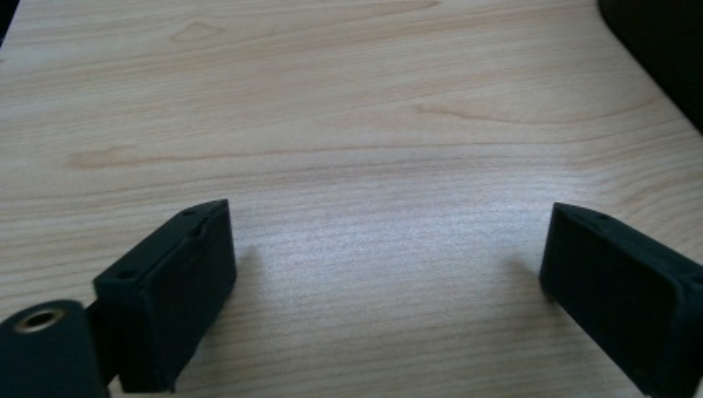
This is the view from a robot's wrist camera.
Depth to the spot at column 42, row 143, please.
0.122 m
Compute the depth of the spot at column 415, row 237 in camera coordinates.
0.106 m
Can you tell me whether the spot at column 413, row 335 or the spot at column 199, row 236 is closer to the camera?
the spot at column 199, row 236
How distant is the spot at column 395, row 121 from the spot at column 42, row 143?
0.121 m
